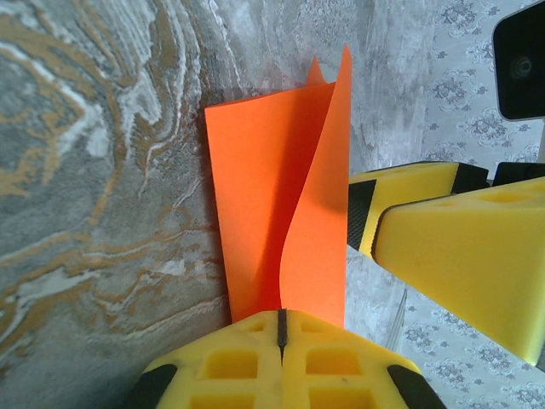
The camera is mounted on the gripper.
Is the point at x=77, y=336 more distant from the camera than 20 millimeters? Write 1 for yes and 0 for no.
1
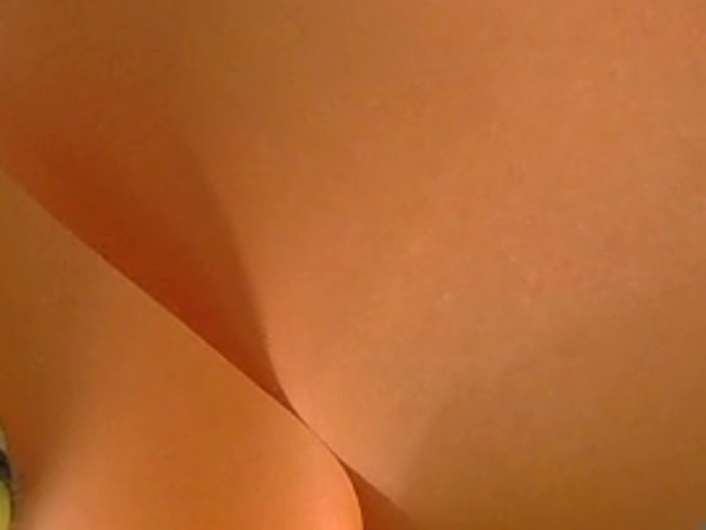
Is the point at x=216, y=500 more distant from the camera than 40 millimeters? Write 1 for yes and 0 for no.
1
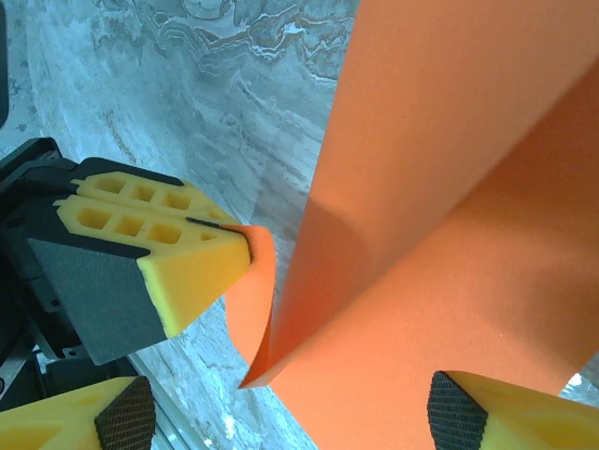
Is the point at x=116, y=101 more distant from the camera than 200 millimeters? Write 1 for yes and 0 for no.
1
